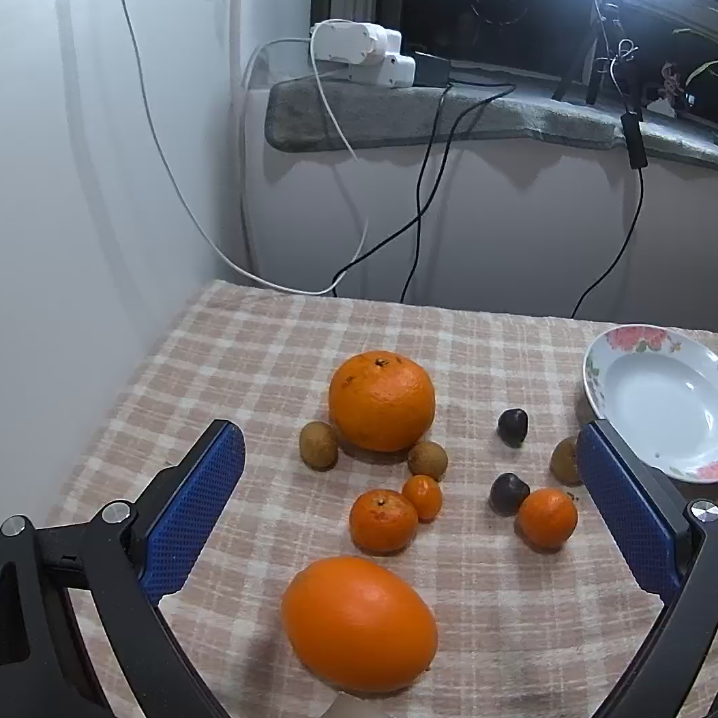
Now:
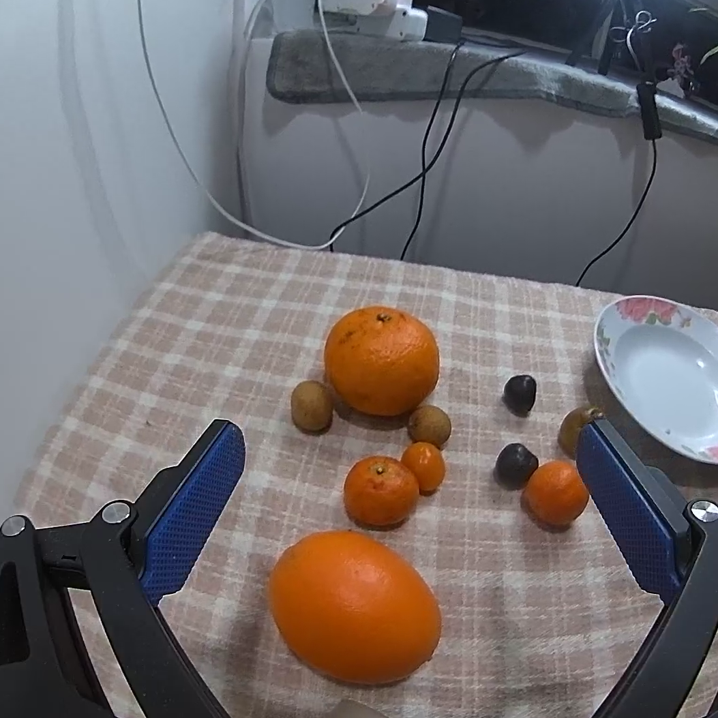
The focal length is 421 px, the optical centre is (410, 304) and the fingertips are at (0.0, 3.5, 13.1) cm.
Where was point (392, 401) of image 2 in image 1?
[392, 439]
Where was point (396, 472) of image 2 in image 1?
[396, 503]
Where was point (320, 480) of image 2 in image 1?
[328, 512]
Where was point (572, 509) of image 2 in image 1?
[561, 532]
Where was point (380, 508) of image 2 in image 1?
[382, 536]
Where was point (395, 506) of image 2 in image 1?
[396, 534]
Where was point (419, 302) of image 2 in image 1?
[418, 343]
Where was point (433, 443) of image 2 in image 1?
[430, 476]
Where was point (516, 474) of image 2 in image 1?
[509, 502]
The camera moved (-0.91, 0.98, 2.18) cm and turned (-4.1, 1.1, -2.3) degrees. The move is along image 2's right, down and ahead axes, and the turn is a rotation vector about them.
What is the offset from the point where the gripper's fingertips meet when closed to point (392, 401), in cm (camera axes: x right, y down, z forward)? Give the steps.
Match in image 1: (392, 439)
Lens distortion: too large to triangulate
Depth ≈ 24.3 cm
Right of the camera = (x - centre x) × depth / focal length = (392 - 410) × 24.3 / 421 = -1.0 cm
Down from the camera = (y - centre y) × depth / focal length = (401 - 304) × 24.3 / 421 = 5.6 cm
From the fingertips = (right, down, depth) - fingertips = (-1.0, 5.6, 24.3) - (0.0, 3.5, 13.1) = (-1.0, 2.1, 11.2) cm
Would closing now pinch that exact spot? no
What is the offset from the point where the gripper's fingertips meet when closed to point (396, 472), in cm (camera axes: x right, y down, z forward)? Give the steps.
Match in image 1: (396, 503)
Lens distortion: noticeable, but triangulation still works here
Without the rotation = (396, 503) rotated by (4.1, -1.1, 2.3) degrees = (381, 467)
Disparity in x = 381 - 396 = -15 px
Pixels from centre = 381 - 410 = -29 px
Depth = (focal length × move right - pixels from centre × move ahead) / disparity = (421 × (-0.91) - (-29) × 2.18) / (-15) = (-383.11 - (-63.22)) / (-15) = -319.89 / (-15) = 21.3 cm
Right of the camera ≈ -0.8 cm
Down from the camera ≈ 9.0 cm
From the fingertips = (right, down, depth) - fingertips = (-0.8, 9.0, 21.3) - (0.0, 3.5, 13.1) = (-0.8, 5.5, 8.2) cm
Would closing now pinch that exact spot? no
